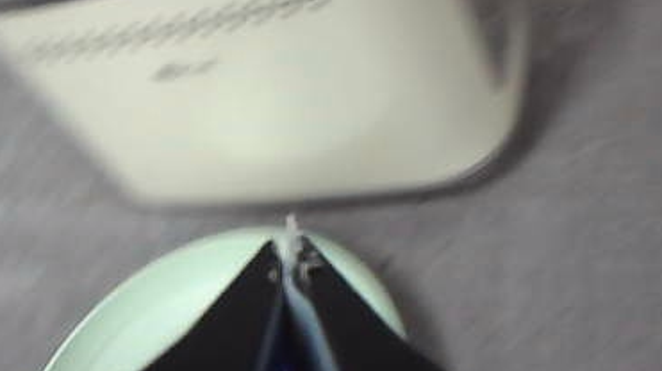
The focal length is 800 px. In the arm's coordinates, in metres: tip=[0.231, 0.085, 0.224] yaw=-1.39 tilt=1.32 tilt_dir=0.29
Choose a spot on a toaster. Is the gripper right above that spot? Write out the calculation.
Toaster: at (297, 52)
Going straight down, the gripper lands: below the picture
Gap right in the picture ≈ -0.031 m
Gap up in the picture ≈ 0.204 m
Picture right, in the arm's axes = (cos(yaw), sin(yaw)) = (cos(-1.39), sin(-1.39)) = (0.180, -0.984)
Picture up, in the arm's axes = (-sin(yaw), cos(yaw)) = (0.984, 0.180)
Move = gap right × picture right + gap up × picture up = -0.031 × (0.180, -0.984) + 0.204 × (0.984, 0.180) = (0.195, 0.067) m
New position = tip + move = (0.231, 0.085) + (0.195, 0.067) = (0.426, 0.152) m
Distance to move = √(0.195² + 0.067²) = 0.206 m
Lined up (within 0.02 m)? 0.206 ≥ 0.02, so no
